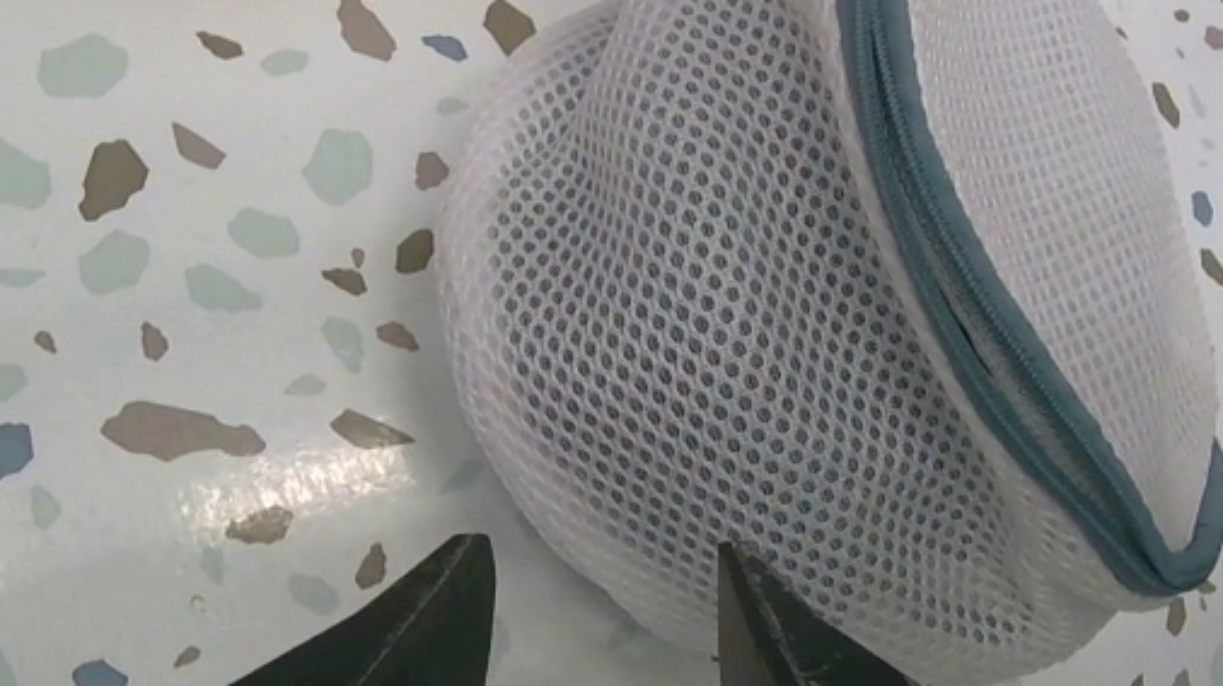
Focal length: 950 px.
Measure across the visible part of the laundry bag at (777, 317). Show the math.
Physical size ≈ 17.4 cm
Endpoints: (497, 470), (1151, 113)
Size in pixels = √((1151 - 497)² + (470 - 113)²) = 745 px
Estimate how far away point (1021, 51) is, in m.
0.191
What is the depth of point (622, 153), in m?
0.179
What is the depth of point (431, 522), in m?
0.217
